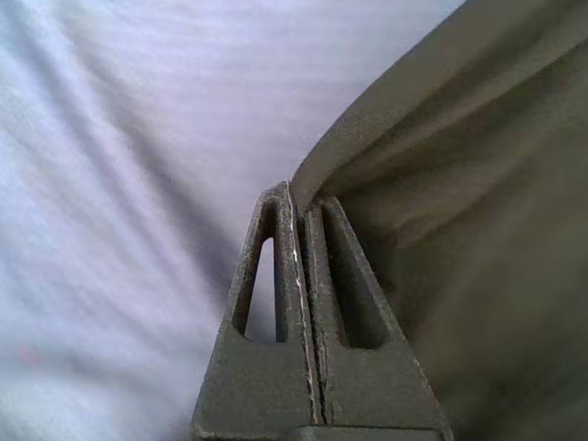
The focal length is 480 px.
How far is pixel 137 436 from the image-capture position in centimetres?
17.2

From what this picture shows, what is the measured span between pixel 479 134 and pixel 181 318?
0.120 metres

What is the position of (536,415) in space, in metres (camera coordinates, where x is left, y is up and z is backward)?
(-0.080, -0.065, -0.163)

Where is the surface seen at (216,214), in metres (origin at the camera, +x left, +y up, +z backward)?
(0.030, 0.002, -0.181)

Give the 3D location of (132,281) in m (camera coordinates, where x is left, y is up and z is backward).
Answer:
(0.063, -0.023, -0.178)

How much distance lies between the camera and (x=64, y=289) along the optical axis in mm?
180

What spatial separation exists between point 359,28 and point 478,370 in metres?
0.132

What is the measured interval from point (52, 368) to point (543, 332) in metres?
0.177

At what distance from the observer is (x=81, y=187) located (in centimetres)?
18.4

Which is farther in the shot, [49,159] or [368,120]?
[49,159]

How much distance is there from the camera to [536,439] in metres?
0.164

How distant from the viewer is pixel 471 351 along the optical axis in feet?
0.524

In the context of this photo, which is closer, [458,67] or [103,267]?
[458,67]

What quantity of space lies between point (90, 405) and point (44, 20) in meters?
0.163

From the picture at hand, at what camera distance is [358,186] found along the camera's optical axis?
14.8 cm

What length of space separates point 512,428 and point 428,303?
5.1 centimetres

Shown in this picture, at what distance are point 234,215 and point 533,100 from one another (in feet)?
0.348

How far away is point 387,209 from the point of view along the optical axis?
5.99 inches

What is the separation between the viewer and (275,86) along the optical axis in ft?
0.616

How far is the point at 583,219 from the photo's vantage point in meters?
0.153

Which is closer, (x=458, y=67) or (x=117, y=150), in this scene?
(x=458, y=67)
